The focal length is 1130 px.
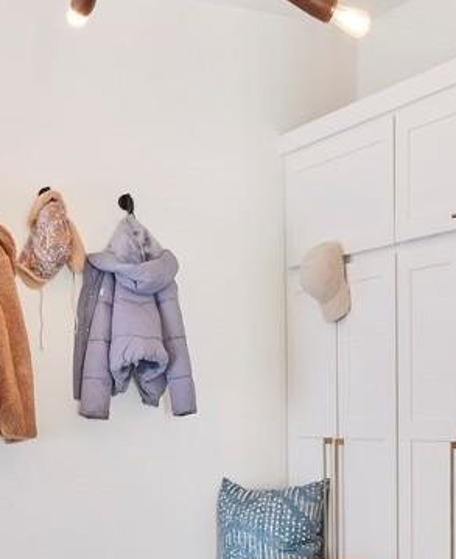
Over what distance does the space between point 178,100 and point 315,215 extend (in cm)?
70

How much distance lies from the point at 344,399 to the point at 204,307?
27.1 inches

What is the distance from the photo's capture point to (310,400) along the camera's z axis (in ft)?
14.2

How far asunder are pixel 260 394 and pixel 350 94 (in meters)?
1.33

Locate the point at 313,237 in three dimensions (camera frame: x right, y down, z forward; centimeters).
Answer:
(33, -16, 434)

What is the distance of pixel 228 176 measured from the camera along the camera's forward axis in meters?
4.51

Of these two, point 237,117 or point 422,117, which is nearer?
point 422,117

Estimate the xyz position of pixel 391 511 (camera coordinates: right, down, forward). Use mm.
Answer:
(552, 784, 3768)

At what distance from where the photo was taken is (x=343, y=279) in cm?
409

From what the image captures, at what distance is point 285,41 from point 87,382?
5.40ft

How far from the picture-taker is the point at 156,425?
4.27 m

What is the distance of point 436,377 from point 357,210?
76 cm

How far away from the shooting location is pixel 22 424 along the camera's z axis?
3.81 m

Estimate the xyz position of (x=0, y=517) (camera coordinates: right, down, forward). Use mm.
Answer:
(-802, 840, 3972)

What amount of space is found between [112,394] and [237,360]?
560 millimetres

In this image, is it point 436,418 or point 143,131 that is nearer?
point 436,418

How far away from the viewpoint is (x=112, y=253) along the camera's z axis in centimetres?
414

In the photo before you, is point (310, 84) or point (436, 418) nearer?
point (436, 418)

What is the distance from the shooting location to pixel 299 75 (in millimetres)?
4676

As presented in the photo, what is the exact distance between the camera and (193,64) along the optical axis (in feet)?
14.7

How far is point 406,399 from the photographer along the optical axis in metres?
3.72
